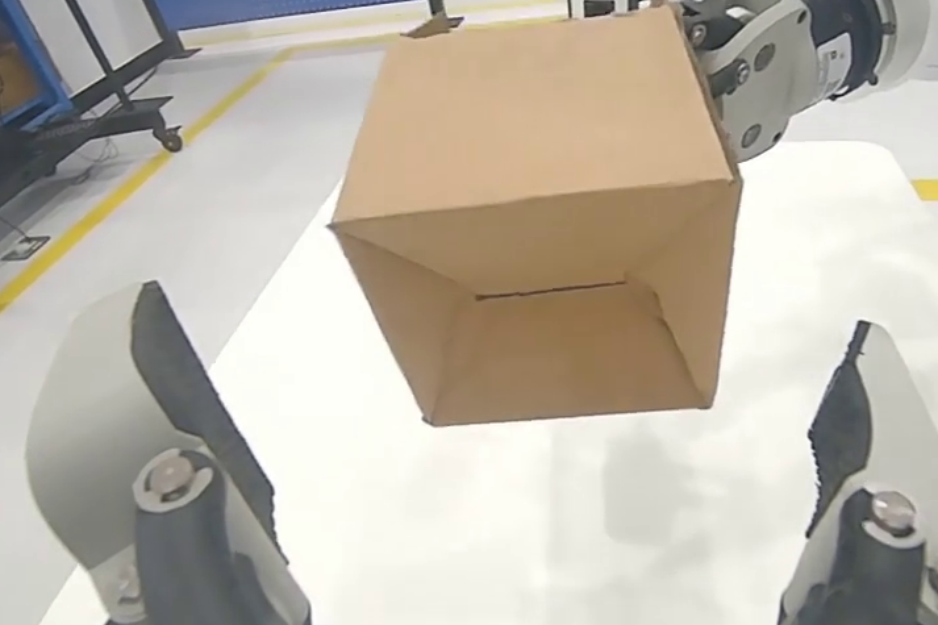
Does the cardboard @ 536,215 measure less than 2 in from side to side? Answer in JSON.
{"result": false}
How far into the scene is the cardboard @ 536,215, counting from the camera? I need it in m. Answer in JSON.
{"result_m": 0.127}
